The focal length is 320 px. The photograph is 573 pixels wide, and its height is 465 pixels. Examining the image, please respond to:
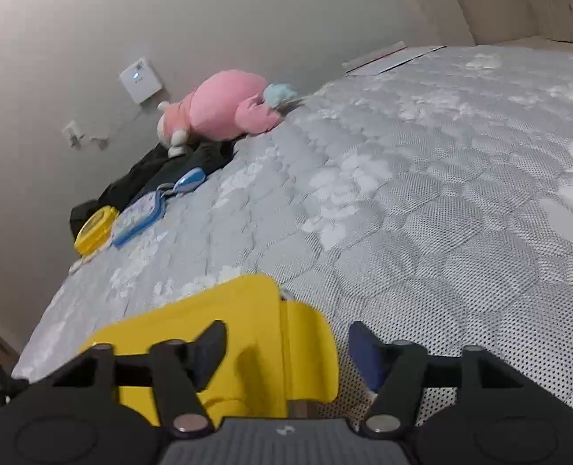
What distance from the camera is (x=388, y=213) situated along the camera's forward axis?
1.036 feet

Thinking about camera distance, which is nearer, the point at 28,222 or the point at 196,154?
the point at 196,154

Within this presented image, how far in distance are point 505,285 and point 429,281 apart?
2.27 inches

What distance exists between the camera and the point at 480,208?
0.251 meters

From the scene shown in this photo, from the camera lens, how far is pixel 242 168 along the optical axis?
0.701 m

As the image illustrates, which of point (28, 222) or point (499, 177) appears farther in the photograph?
point (28, 222)

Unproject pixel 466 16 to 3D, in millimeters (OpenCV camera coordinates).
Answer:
(788, -975, 1060)

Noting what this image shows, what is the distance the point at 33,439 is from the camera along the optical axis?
0.038 metres

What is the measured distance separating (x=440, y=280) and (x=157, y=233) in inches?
21.68

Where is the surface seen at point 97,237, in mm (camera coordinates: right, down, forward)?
(-512, 6, 791)

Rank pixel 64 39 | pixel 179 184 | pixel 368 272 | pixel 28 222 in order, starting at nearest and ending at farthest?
pixel 368 272
pixel 179 184
pixel 64 39
pixel 28 222

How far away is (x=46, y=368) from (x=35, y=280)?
4.596ft

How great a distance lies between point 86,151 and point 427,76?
4.300ft

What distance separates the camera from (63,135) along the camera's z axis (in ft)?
3.809

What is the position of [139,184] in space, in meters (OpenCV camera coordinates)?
(-0.445, -0.152, 0.930)

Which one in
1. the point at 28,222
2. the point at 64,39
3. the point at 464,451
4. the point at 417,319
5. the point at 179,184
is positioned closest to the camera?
the point at 464,451

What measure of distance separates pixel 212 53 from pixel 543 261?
127.5 cm

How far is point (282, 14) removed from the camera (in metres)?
1.088

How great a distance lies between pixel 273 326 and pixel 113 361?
88mm

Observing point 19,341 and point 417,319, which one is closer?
point 417,319

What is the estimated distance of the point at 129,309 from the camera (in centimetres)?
40.5

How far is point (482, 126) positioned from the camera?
359 millimetres

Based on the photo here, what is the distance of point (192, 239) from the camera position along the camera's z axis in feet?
1.662
